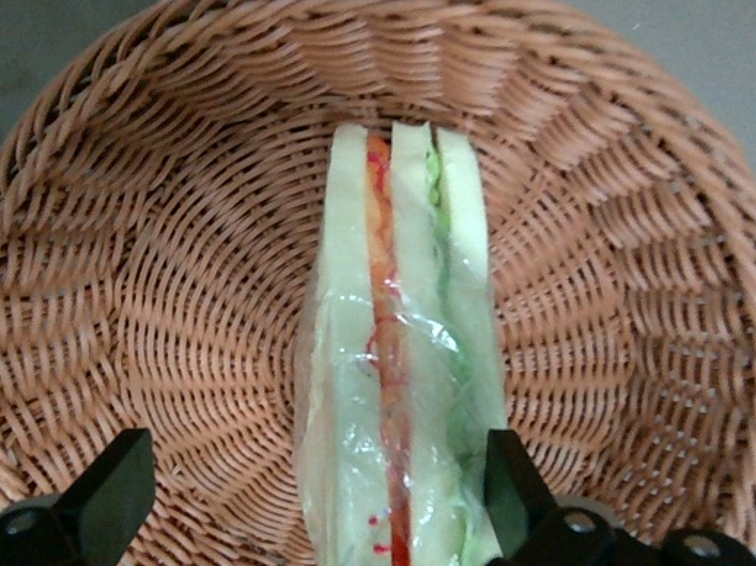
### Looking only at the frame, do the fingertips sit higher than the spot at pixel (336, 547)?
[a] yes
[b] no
a

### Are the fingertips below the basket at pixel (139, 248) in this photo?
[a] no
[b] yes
b

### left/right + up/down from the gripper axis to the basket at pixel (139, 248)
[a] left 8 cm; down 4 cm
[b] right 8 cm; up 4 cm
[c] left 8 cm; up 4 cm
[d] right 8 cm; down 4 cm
c

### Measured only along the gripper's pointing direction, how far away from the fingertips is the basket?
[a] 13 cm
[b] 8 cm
b

